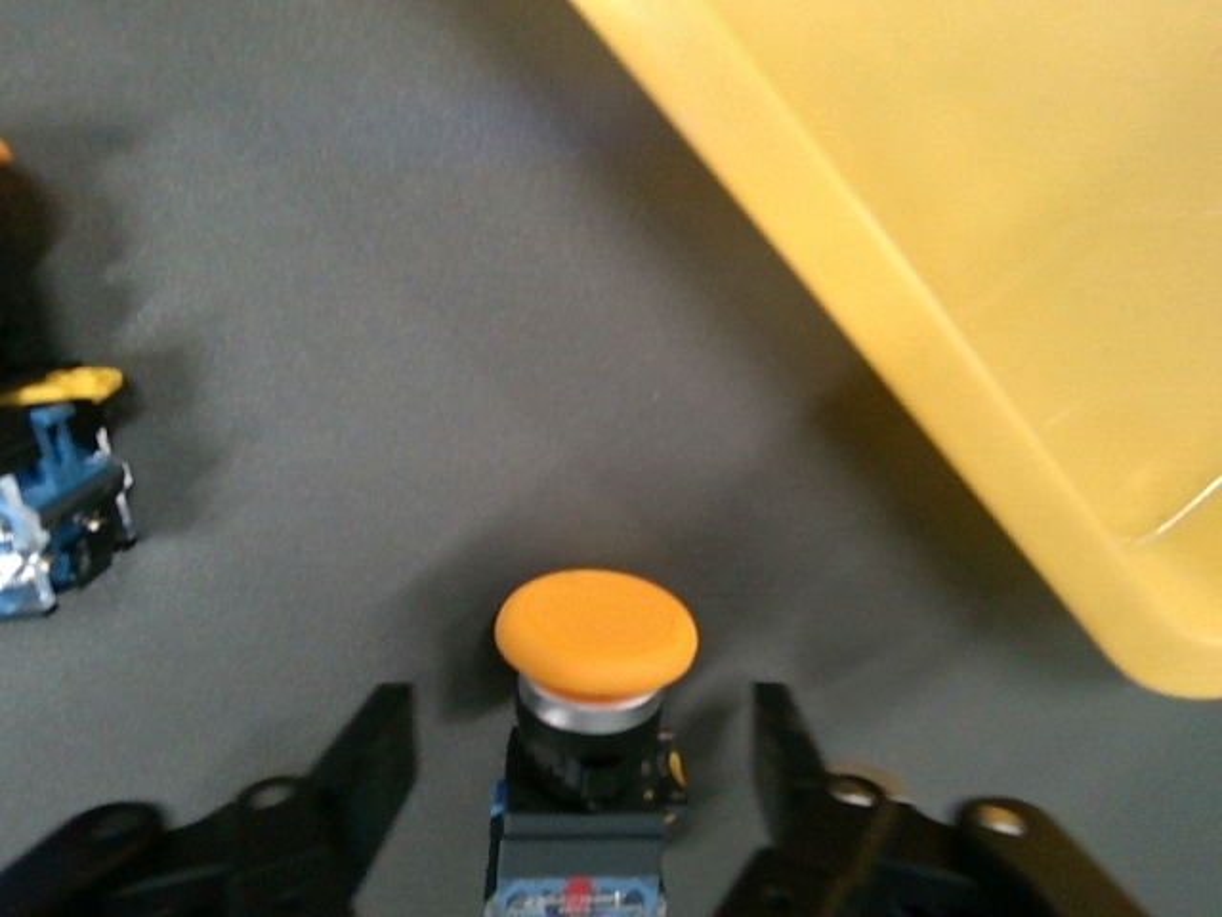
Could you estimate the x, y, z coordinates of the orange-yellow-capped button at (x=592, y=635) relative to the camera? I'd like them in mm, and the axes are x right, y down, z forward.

(-4, 32, 134)

